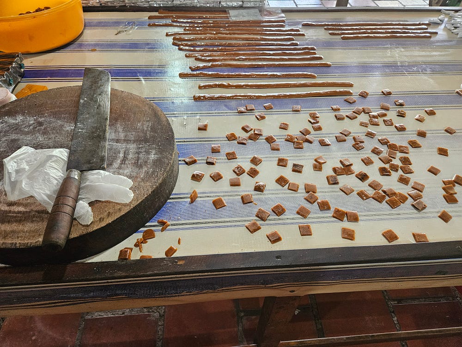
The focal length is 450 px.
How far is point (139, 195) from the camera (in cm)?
74.3
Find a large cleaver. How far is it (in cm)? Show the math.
Pixel: (81, 153)
Endpoints: (53, 250), (106, 71)
Size in pixels = sqrt((106 - 53)**2 + (250 - 71)**2) = 187 px
True size ~ 32.2 cm
Depth = focal length * true size / size in pixels = 450 * 32.2 / 187 = 77.5 cm
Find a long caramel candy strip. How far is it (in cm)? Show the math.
Pixel: (273, 95)
Endpoints: (192, 97), (352, 92)
Size in pixels = sqrt((352 - 192)**2 + (97 - 92)**2) = 160 px
True size ~ 39.5 cm
Depth = focal length * true size / size in pixels = 450 * 39.5 / 160 = 111.1 cm
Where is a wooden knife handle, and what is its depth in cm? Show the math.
Pixel: (62, 213)
Endpoints: (51, 250), (75, 170)
Size in pixels = sqrt((75 - 51)**2 + (250 - 170)**2) = 84 px
True size ~ 12.0 cm
Depth = focal length * true size / size in pixels = 450 * 12.0 / 84 = 64.3 cm
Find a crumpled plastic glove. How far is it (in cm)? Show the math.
Pixel: (51, 176)
Endpoints: (4, 168), (132, 197)
Size in pixels = sqrt((132 - 4)**2 + (197 - 168)**2) = 131 px
True size ~ 21.4 cm
Depth = focal length * true size / size in pixels = 450 * 21.4 / 131 = 73.5 cm
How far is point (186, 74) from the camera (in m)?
1.166
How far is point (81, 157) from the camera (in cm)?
75.2
